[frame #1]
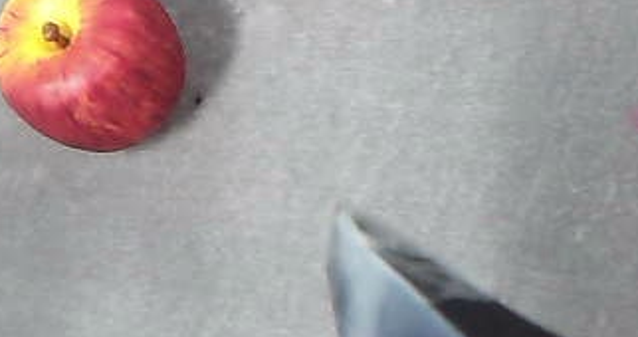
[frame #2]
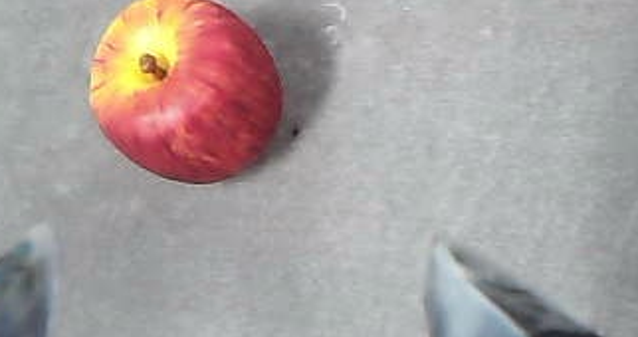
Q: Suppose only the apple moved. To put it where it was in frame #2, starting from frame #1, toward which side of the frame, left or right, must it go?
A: right
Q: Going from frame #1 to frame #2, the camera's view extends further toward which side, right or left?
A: left
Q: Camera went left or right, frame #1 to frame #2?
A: left
